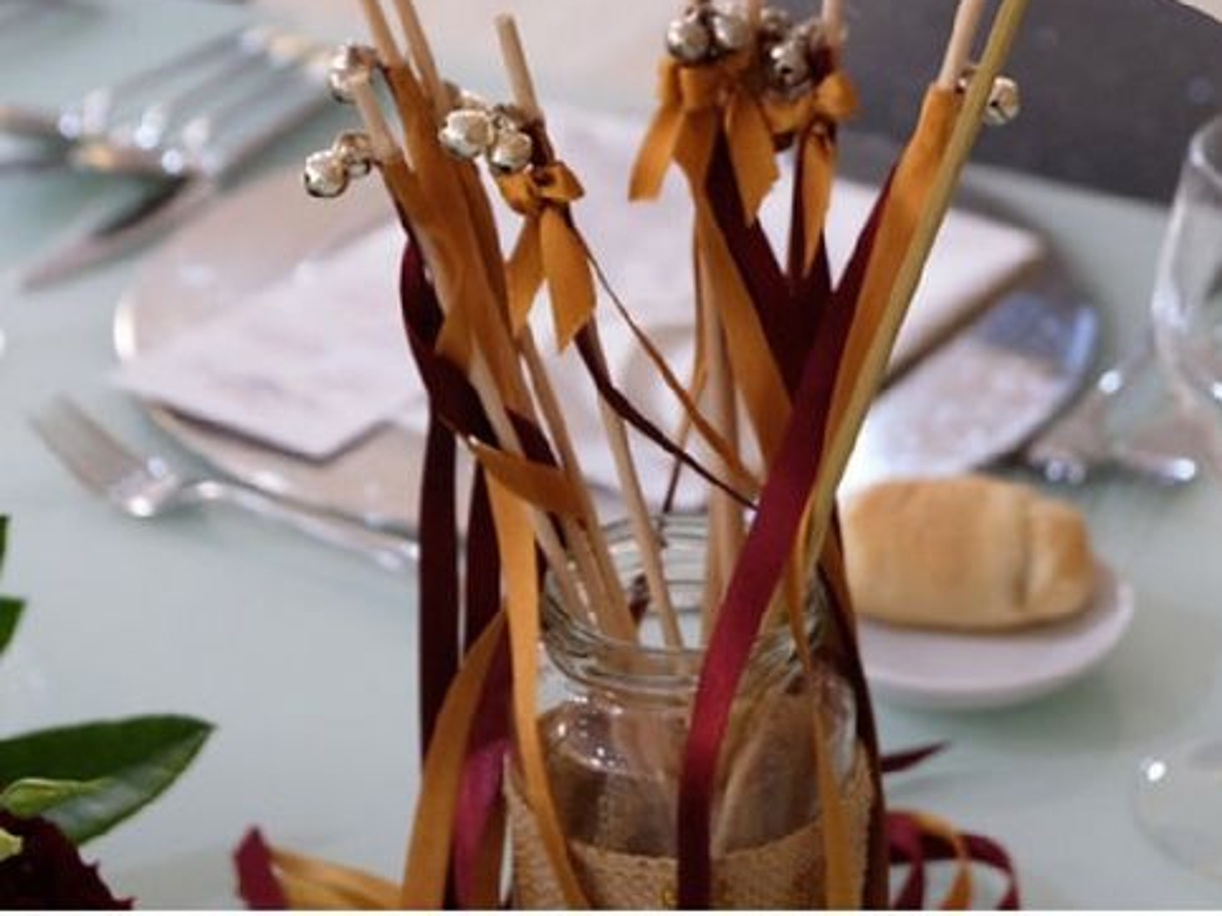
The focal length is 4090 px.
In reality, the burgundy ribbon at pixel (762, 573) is 0.010 meters wide.
